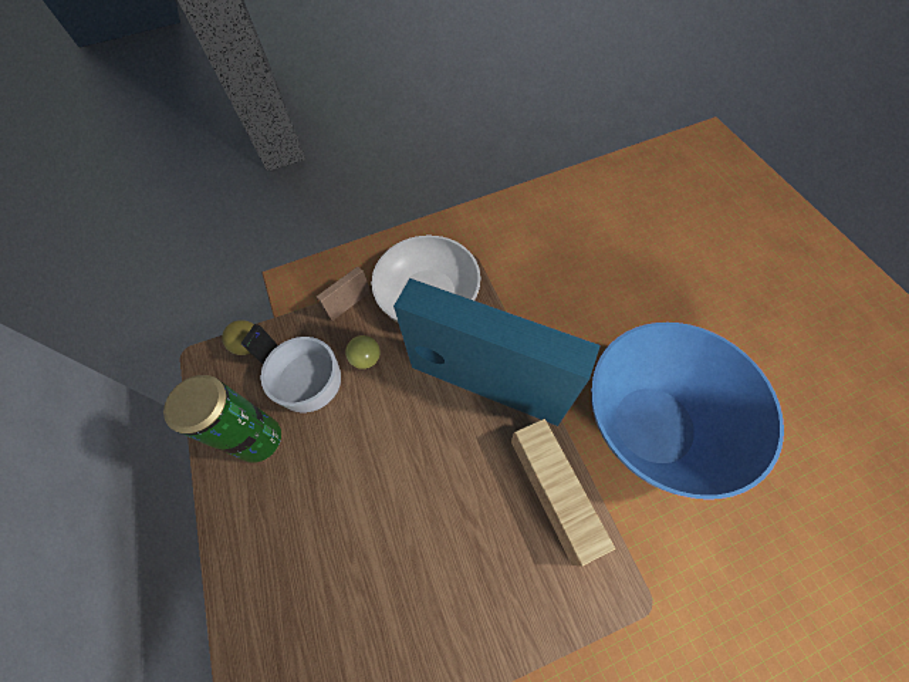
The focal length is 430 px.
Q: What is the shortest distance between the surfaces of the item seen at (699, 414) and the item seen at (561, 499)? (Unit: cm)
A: 4.1
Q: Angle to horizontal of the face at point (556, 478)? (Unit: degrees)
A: 0
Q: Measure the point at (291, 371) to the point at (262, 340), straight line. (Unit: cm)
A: 5.3
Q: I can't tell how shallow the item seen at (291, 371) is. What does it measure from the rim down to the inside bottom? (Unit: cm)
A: 3.3
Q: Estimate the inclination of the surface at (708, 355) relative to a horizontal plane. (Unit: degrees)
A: 66
